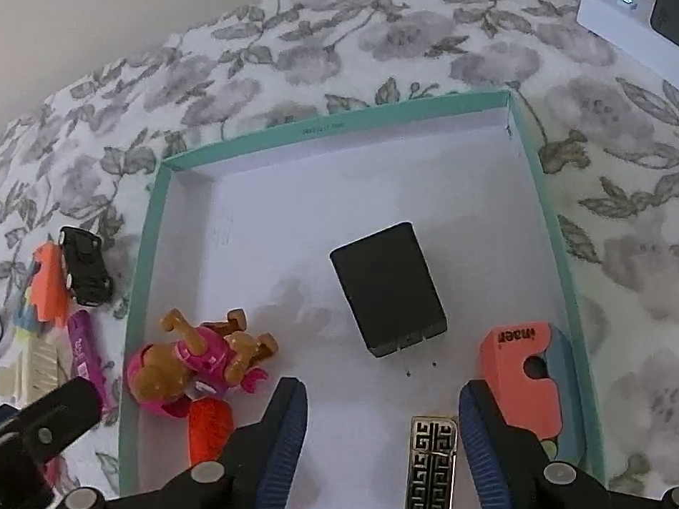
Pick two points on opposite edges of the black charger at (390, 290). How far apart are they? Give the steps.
Real span ≈ 3.9 cm
Endpoints: (350, 306), (430, 275)
Apparent span = √((430 - 350)² + (306 - 275)²) = 86 px
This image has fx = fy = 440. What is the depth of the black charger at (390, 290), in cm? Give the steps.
Depth = focal length × real span / apparent span = 440 × 3.9 / 86 = 20.0 cm
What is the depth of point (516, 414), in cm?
17.4
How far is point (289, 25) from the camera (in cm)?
35.3
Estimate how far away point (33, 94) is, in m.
0.441
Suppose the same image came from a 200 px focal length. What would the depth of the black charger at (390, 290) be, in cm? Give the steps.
Depth = focal length × real span / apparent span = 200 × 3.9 / 86 = 9.1 cm
